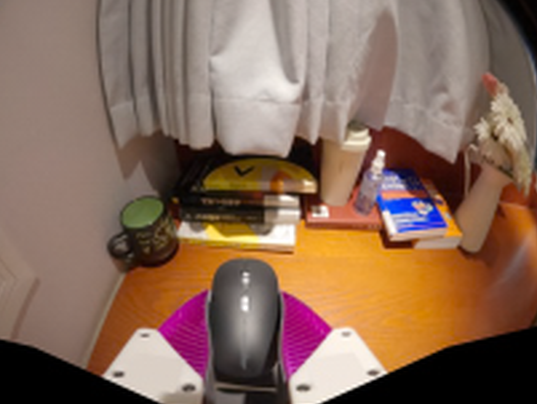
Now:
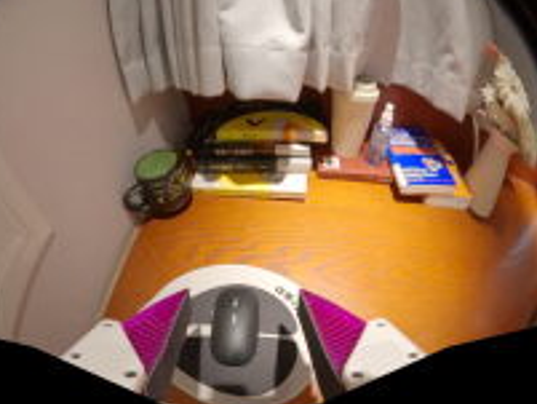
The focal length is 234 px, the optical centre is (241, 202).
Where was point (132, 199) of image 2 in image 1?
[117, 247]
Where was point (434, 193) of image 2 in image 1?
[423, 237]
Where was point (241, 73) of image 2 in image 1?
[231, 125]
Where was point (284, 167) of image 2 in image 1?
[273, 218]
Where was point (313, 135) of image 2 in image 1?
[303, 185]
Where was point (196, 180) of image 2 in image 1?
[182, 229]
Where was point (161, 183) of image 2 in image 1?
[147, 233]
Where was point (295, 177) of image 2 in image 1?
[283, 229]
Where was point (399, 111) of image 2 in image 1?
[390, 155]
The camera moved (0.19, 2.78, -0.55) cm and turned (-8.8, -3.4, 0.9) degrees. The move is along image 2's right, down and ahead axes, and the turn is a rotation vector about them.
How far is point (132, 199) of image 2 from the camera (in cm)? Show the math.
Same point in image 1: (117, 247)
Lens distortion: too large to triangulate
Depth ≈ 37.5 cm
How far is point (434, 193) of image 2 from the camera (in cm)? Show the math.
Same point in image 1: (423, 237)
Lens distortion: too large to triangulate
Depth ≈ 33.8 cm
